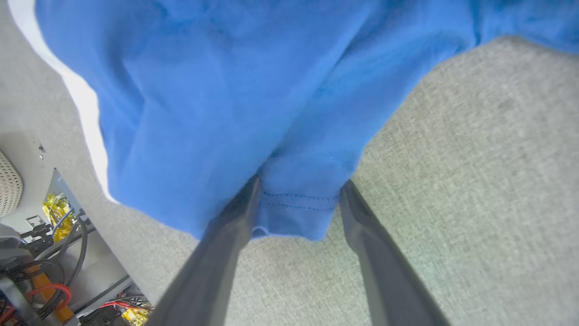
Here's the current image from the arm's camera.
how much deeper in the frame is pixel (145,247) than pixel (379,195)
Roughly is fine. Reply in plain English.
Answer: Depth difference is 45 millimetres.
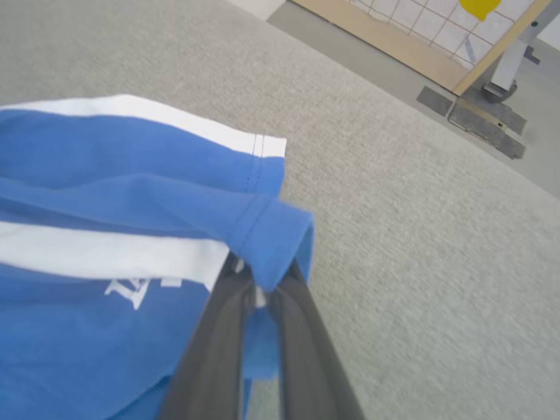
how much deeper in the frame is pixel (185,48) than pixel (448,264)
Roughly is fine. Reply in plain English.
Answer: Depth difference is 27 millimetres.
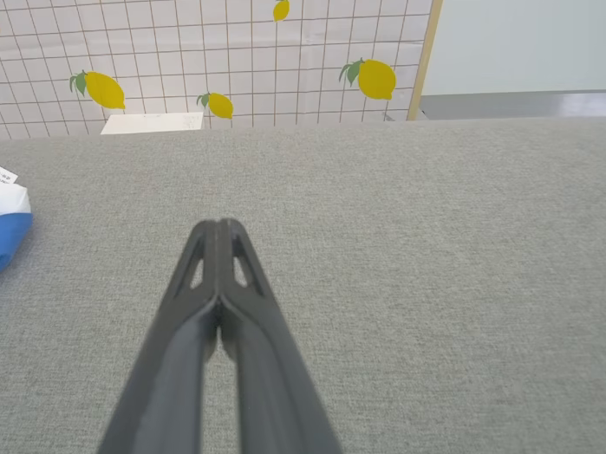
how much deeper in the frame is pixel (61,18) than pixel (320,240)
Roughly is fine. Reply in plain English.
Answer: Depth difference is 442 millimetres.
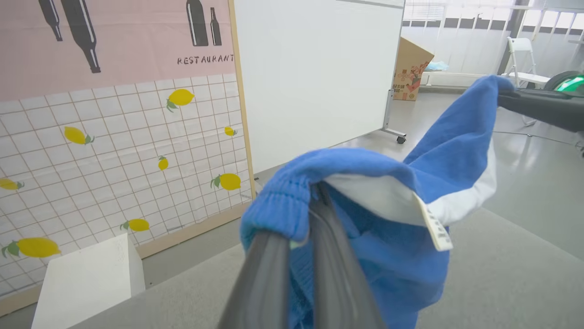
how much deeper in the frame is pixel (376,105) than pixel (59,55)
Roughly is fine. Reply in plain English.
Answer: Depth difference is 1058 millimetres.
